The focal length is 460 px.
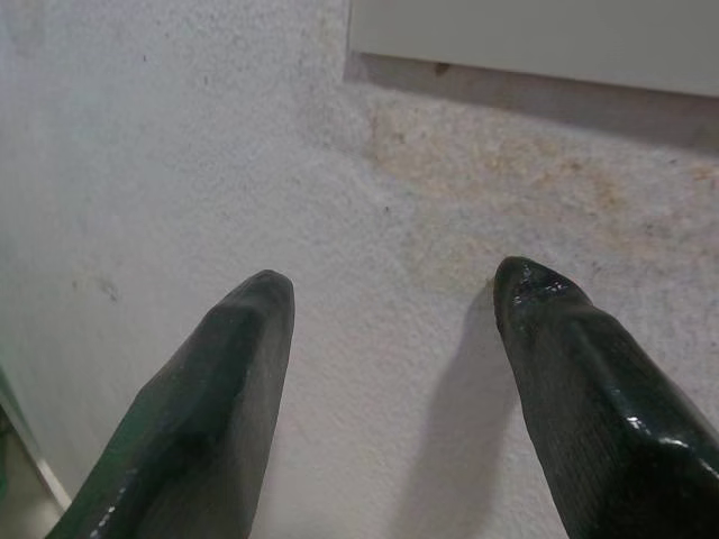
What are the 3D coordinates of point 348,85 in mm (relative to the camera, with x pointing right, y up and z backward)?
(-3, 48, -125)

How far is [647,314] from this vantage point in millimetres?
93

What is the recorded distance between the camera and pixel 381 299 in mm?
141

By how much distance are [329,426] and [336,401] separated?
1.6 cm

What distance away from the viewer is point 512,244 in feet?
0.353

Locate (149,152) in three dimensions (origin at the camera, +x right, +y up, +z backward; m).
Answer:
(-0.097, 0.052, -0.211)

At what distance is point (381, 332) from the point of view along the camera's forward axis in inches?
5.75

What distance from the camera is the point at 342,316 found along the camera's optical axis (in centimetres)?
15.6

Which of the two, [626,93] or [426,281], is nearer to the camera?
[626,93]

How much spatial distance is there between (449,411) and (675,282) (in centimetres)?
7.2

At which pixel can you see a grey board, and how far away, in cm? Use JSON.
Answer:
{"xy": [538, 33], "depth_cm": 8.8}

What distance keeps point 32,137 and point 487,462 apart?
355mm

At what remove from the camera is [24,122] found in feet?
1.047

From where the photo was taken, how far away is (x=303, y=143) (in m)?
0.142

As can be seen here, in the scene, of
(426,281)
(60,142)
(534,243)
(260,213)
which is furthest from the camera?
(60,142)

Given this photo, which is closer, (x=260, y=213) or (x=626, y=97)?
(x=626, y=97)

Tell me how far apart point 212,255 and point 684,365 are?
173 millimetres

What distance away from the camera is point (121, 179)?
0.242 m
